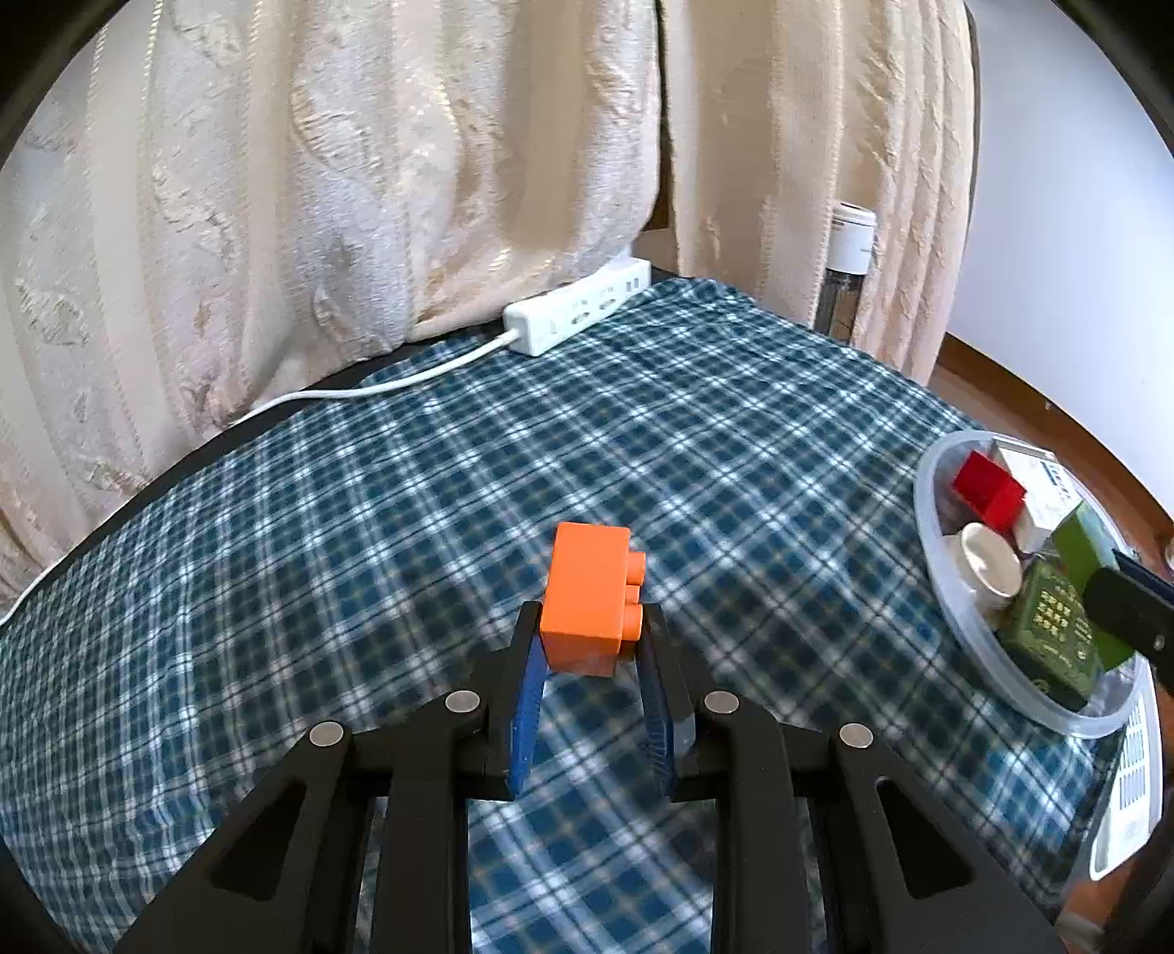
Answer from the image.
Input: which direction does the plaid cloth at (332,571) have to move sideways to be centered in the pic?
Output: right
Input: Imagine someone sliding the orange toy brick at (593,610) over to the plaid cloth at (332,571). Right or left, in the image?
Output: left
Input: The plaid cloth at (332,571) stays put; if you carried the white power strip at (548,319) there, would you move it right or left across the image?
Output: left
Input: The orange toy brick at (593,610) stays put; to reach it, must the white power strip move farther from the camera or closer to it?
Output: closer
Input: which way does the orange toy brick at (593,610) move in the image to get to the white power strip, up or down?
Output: up
